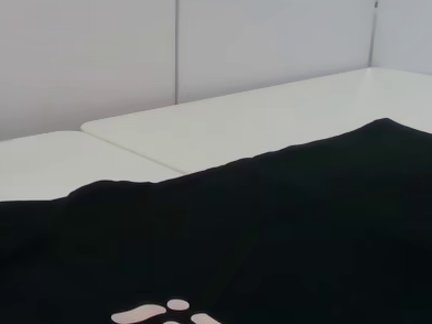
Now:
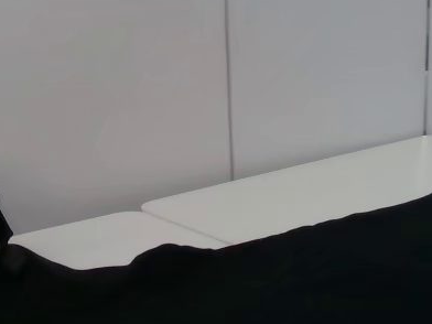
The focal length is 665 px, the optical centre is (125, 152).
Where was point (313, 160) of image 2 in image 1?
[258, 87]
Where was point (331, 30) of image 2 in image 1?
out of view
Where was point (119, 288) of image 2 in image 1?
[51, 206]
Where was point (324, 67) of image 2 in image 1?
out of view
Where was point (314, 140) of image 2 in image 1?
[261, 67]
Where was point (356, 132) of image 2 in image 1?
[302, 62]
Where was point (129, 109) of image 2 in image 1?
[74, 25]
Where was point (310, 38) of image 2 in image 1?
out of view
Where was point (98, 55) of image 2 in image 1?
out of view
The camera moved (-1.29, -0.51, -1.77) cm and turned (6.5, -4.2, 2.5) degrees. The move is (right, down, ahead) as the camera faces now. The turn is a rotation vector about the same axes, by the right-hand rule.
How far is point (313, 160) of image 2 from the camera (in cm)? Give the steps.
Match in image 1: (258, 87)
Lens distortion: small
With the camera's turn undone = (258, 87) rotated by (-6.5, 4.2, -2.5) degrees = (307, 155)
Parallax in x = 307 - 313 = -6 px, too small to triangulate
Estimated depth ≈ 104.2 cm
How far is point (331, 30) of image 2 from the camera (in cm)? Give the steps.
Match in image 1: out of view, so can't triangulate
Estimated depth ≈ 101.9 cm
